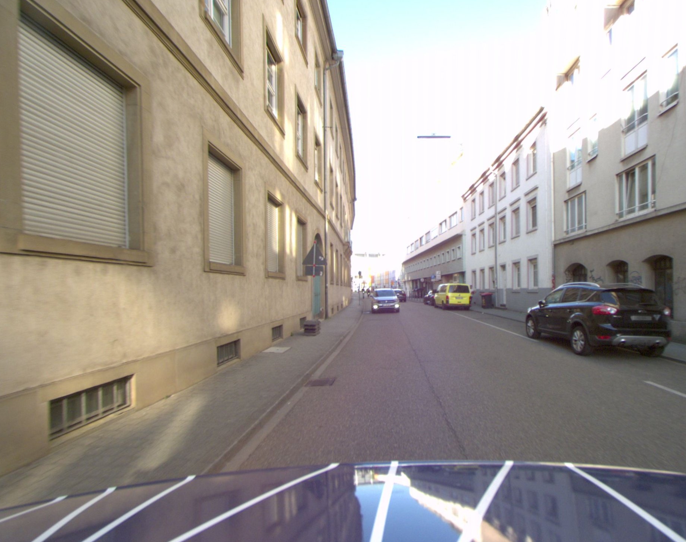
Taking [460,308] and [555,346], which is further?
[460,308]

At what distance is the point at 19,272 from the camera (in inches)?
131

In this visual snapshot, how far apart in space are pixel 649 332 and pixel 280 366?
302 inches

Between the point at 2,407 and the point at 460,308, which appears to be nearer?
the point at 2,407

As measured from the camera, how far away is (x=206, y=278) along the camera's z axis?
6115 mm

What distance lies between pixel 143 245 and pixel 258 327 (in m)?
4.02

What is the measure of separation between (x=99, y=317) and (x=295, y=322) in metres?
7.60

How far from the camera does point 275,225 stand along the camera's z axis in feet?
34.2

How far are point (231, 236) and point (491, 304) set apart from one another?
19.6m

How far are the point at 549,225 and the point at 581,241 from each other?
9.19 feet

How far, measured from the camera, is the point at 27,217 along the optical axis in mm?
3663

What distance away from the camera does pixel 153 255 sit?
494cm

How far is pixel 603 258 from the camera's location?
1061 centimetres

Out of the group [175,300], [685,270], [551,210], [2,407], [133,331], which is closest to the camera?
[2,407]

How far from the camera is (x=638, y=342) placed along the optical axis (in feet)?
19.0

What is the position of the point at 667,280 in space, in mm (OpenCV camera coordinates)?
(9238, 251, 8290)

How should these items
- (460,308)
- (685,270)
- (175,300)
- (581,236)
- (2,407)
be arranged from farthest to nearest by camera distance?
(460,308), (581,236), (685,270), (175,300), (2,407)

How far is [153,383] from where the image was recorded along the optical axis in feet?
15.7

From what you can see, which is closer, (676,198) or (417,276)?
(676,198)

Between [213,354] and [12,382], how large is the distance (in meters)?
3.09

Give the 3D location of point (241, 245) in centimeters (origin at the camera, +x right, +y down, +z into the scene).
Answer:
(-204, -51, 762)

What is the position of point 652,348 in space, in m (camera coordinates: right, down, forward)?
(6.36, 1.57, 5.95)

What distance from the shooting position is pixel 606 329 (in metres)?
6.24
